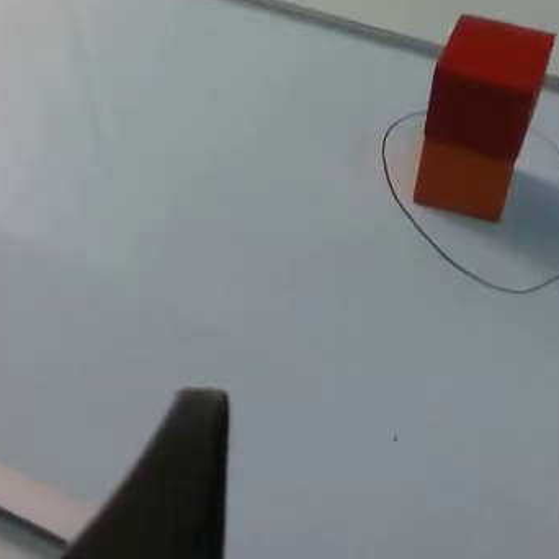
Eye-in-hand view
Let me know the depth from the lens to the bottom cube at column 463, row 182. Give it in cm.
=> Maybe 53.3 cm.
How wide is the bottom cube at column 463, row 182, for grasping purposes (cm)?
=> 4.7 cm or so.
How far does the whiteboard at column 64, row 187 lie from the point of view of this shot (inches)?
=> Looks like 22.5 in.
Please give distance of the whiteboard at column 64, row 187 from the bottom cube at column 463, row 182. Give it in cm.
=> Roughly 22.4 cm.
